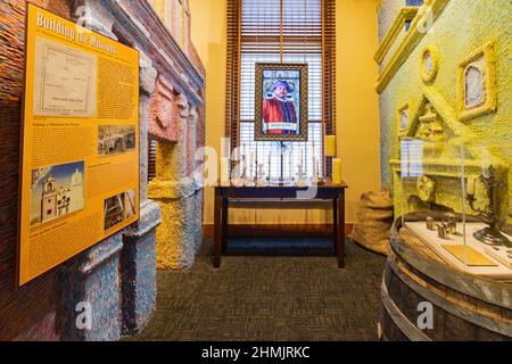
Along the camera's viewing axis, the dark wooden table is 9.1 ft out.
Along the camera's viewing axis, the burlap sack is 10.2 ft out.
Along the camera's viewing axis, the yellow information panel is 4.4 ft out.
